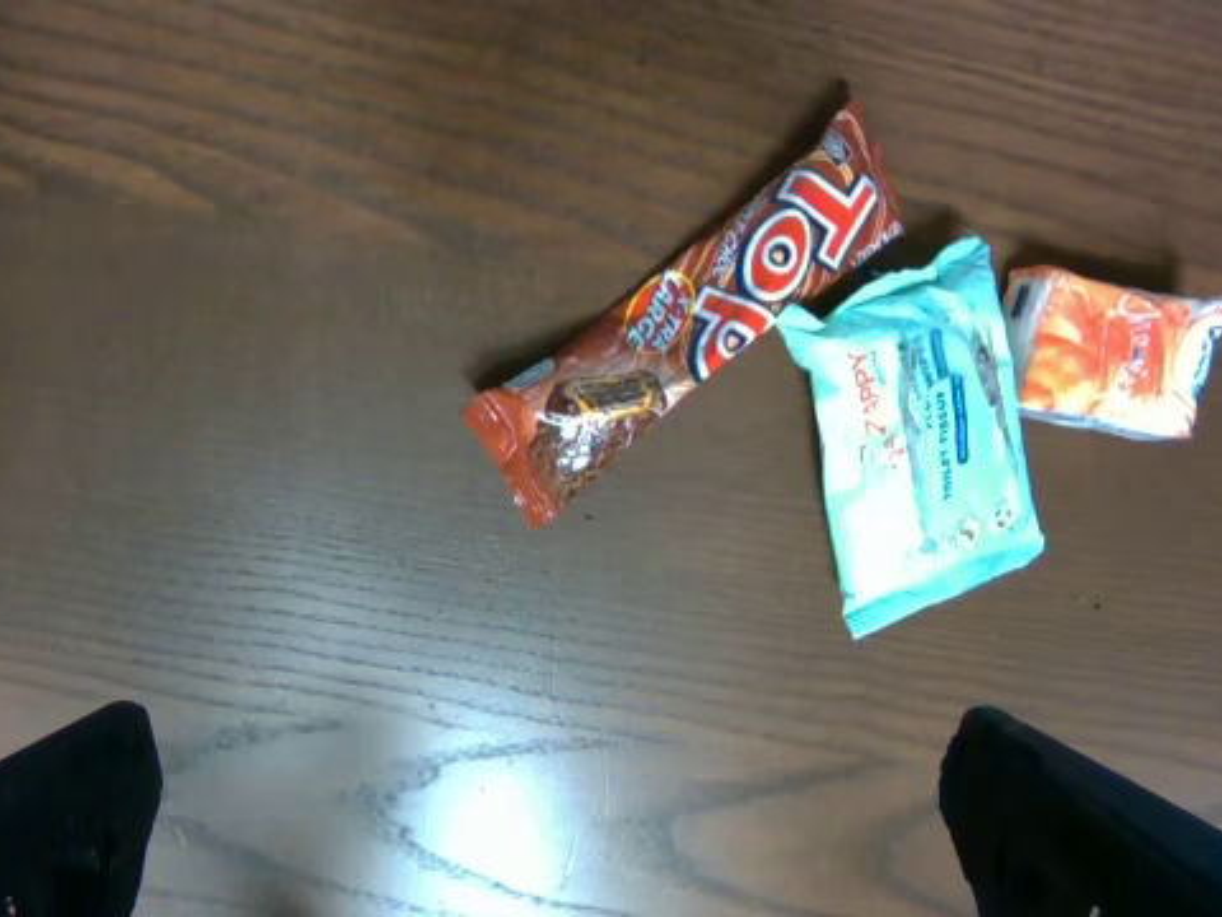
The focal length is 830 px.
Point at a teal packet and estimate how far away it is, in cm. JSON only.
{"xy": [905, 357], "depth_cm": 27.9}
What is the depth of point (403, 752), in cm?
31.8
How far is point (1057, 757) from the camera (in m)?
0.077
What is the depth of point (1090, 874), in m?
0.070
